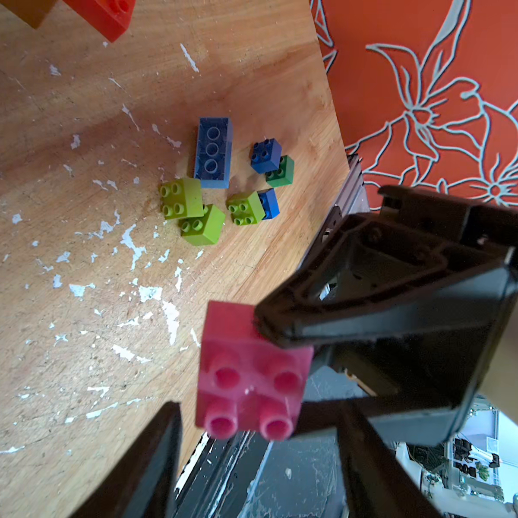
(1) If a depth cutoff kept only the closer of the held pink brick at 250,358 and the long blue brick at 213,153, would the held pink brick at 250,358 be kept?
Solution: Yes
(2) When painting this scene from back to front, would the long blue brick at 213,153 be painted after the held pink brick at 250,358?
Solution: No
